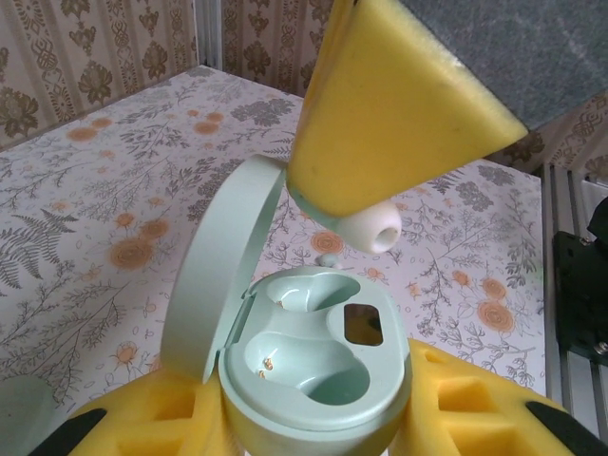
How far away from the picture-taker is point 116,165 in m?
0.506

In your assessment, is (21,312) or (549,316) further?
(549,316)

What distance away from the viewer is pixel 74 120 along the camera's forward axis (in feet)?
1.938

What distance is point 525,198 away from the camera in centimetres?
57.6

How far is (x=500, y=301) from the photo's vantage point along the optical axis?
41.6 cm

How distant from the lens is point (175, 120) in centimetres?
61.3

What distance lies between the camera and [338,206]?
0.074 metres

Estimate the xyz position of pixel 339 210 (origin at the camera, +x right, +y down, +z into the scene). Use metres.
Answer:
(0.007, -0.004, 0.075)

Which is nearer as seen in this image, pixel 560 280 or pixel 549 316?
pixel 549 316

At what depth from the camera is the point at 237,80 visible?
75.9 cm

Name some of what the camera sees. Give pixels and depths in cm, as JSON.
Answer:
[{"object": "metal rail", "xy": [554, 214], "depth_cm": 55.5}, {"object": "mint-green charging case", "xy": [313, 365], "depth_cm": 7.1}, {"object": "earbud", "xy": [373, 228], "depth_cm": 7.4}]

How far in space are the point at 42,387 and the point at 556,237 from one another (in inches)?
23.48

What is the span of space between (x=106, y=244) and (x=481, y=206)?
19.64 inches

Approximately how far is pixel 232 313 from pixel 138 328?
1.014 feet

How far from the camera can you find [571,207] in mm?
574

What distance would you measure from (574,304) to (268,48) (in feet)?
2.321

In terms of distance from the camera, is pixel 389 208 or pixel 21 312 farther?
pixel 21 312

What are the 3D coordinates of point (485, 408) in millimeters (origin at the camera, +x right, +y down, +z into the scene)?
(32, 32, 65)
